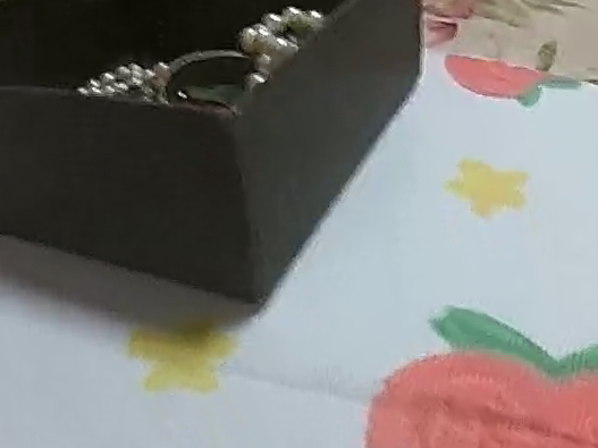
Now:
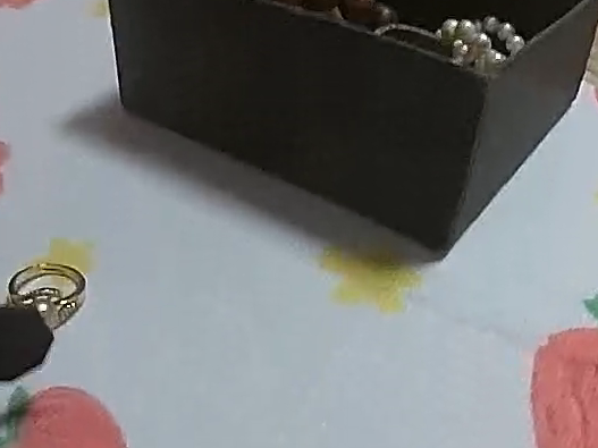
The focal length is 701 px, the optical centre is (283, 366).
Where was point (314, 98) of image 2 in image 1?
[85, 176]
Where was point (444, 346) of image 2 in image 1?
[263, 420]
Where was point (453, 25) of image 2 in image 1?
[252, 36]
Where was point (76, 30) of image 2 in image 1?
out of view
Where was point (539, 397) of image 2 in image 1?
out of view
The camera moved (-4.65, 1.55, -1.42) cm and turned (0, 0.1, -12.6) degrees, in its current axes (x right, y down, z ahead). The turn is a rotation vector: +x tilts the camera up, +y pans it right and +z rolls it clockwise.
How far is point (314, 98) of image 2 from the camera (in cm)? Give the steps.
Same point in image 1: (85, 176)
Lens distortion: too large to triangulate
Estimated depth ≈ 17.9 cm
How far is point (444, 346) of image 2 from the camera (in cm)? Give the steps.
Same point in image 1: (263, 420)
Lens distortion: small
With the camera's turn undone = (263, 420) rotated by (0, -0.1, 12.6) degrees = (250, 414)
Parallax in x = 250 - 444 = -194 px
Pixels from centre = 250 - 283 = -33 px
Depth = (focal length × move right - pixels from centre × move ahead) / parallax = (701 × (-4.65) - (-33) × (-1.42)) / (-194) = (-3259.65 - 46.86) / (-194) = -3306.51 / (-194) = 17.0 cm
